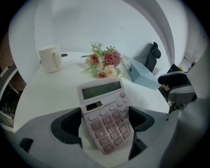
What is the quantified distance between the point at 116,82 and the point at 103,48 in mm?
431

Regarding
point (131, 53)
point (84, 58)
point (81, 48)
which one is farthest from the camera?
point (131, 53)

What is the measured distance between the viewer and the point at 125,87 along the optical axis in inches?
7.61

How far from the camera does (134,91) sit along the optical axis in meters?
0.19

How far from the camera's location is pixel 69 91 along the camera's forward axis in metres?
0.12

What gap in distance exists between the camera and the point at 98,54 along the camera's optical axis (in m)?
0.15

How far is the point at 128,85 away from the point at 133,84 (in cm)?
4.1

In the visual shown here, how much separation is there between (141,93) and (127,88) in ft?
0.28

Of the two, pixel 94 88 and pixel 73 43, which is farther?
pixel 73 43

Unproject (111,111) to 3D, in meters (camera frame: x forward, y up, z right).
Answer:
(0.092, -0.056, 0.013)

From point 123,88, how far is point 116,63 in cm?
9.7

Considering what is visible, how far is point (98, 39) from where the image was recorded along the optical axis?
337 mm

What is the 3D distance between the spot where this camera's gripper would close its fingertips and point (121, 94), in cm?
4.4

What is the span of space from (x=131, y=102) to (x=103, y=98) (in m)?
0.11

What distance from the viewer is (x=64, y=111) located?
6.3 cm

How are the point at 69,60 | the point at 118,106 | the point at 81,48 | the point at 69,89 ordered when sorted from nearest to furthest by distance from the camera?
the point at 118,106, the point at 69,89, the point at 69,60, the point at 81,48

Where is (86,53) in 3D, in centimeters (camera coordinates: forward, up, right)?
(35.1, 23.6, -14.7)

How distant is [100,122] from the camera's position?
0.246 feet

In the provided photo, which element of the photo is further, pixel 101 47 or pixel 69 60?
pixel 101 47

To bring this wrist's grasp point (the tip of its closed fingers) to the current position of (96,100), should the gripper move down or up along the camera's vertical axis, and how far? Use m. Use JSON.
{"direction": "up", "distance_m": 0.019}

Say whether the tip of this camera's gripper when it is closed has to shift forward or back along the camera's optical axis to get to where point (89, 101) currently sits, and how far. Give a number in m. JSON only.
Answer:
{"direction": "back", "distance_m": 0.023}

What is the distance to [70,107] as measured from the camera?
0.309 ft

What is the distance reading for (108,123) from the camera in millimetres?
78

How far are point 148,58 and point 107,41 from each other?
1.613ft

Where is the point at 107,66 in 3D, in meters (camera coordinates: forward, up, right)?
(0.156, 0.055, 0.010)

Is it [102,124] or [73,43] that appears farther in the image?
[73,43]

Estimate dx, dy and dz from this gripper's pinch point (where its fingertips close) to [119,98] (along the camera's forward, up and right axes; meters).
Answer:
(0.003, 0.017, 0.027)
